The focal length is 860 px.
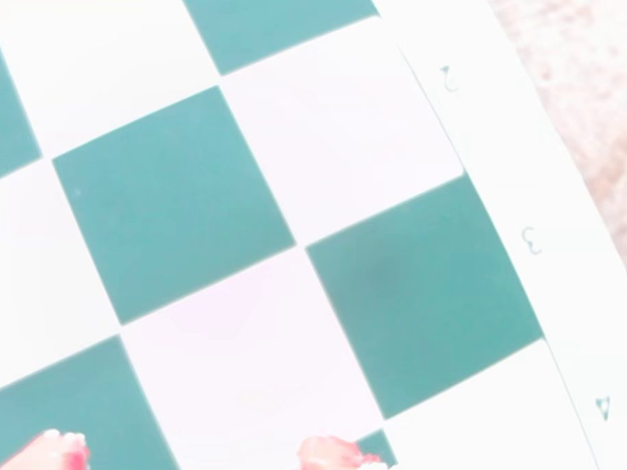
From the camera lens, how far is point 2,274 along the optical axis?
155 mm

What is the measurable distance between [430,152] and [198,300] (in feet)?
0.178

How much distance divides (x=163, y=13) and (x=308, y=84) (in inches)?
1.32

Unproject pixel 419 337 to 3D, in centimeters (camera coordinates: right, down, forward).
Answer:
(2.0, 1.9, 16.0)

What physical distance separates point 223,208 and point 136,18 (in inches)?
1.77

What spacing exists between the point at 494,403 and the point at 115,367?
0.073 metres

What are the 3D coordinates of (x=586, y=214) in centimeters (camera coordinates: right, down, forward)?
(5.7, -0.5, 16.8)

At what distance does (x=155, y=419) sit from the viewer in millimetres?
152

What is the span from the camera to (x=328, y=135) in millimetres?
166

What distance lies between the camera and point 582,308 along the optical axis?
6.44 inches

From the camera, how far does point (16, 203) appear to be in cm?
15.8

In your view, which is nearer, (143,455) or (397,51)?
(143,455)

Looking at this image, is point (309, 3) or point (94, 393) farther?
point (309, 3)

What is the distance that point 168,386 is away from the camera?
153mm

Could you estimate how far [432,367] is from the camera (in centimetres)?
15.9

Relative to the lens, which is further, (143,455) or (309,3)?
(309,3)

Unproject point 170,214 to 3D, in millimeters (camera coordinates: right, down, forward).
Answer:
(-27, -4, 160)

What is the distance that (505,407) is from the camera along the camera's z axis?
0.519ft

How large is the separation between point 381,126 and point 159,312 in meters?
0.057

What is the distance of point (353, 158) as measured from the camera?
16.6 cm
